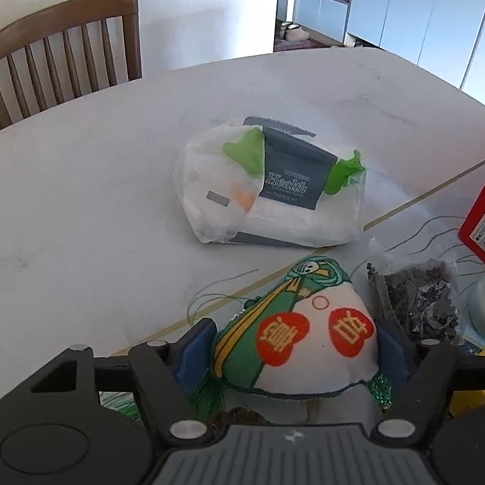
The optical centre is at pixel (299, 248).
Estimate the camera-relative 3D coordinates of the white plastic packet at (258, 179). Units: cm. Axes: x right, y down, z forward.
[-1.9, -3.3, 19.8]
